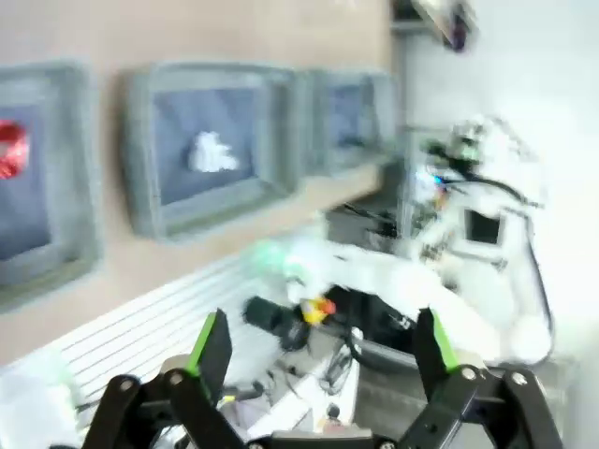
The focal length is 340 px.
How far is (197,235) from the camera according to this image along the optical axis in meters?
0.419

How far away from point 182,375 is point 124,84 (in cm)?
39.2

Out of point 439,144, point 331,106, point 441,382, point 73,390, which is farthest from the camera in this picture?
point 439,144

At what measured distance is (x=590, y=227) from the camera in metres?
2.438

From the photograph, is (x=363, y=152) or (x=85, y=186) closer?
(x=85, y=186)

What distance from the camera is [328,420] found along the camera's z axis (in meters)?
1.168

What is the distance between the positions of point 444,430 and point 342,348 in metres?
1.170

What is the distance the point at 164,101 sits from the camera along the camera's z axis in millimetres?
403

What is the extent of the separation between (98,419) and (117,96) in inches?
15.50

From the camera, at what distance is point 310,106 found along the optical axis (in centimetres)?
61.3

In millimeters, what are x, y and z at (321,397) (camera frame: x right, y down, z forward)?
(66, 603, 1117)

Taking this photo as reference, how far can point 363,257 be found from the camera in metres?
0.871

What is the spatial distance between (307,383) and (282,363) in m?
0.108

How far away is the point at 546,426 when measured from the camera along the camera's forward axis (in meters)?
0.063

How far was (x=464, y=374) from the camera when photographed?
91 mm

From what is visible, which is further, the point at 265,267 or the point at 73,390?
the point at 265,267

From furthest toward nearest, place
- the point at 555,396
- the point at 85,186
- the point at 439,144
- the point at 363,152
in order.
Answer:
the point at 555,396
the point at 439,144
the point at 363,152
the point at 85,186

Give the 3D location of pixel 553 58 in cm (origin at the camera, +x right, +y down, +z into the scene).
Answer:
(227.2, -154.9, 218.1)

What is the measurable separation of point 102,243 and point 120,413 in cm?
27.7

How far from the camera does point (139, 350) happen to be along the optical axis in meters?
0.615

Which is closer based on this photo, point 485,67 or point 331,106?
point 331,106

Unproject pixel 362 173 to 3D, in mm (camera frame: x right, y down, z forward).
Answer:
(167, -156, 934)

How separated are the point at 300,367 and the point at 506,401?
1.052m
